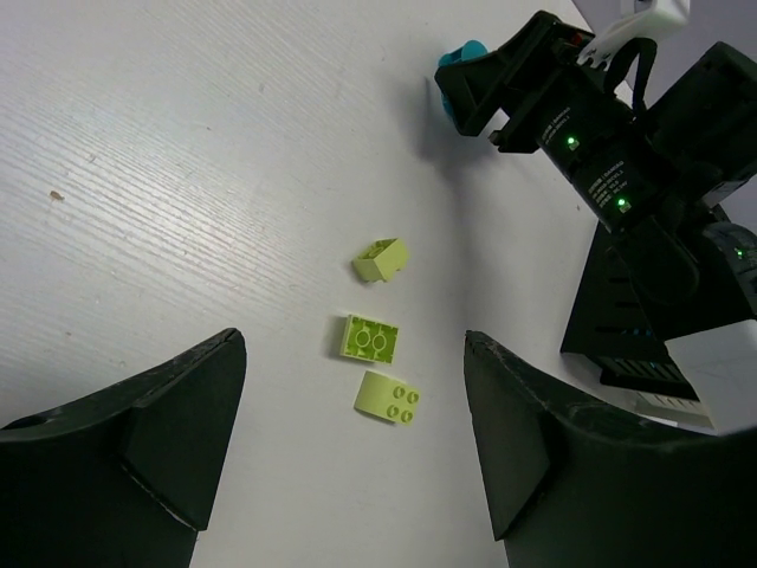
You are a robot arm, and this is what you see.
> What's the depth of the rounded lime lego @ (385, 397) in this frame?
A. 374 mm
B. 615 mm
A
> Sideways move to line up with the rounded lime lego @ (385, 397), please. Roughly is fine.
17 mm right
